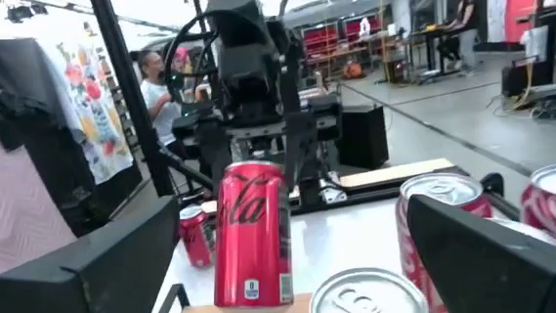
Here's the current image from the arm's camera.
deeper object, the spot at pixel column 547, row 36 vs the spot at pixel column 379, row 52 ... The spot at pixel column 379, row 52.
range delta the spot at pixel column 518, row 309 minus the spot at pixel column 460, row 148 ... -3.03 metres.
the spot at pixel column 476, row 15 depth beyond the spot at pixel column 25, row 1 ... 2.30 metres.
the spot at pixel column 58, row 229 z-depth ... 2.40 metres.
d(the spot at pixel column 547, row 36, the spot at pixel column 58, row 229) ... 5.33 metres.
